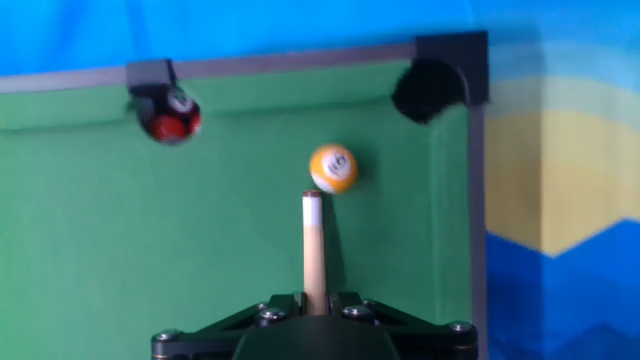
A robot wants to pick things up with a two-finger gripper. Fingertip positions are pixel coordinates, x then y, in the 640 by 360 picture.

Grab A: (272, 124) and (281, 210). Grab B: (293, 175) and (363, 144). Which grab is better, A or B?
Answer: B

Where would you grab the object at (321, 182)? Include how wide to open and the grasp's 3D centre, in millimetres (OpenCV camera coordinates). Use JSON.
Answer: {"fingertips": [[292, 177], [374, 161]], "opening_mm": 50, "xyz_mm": [6, -4, 266]}

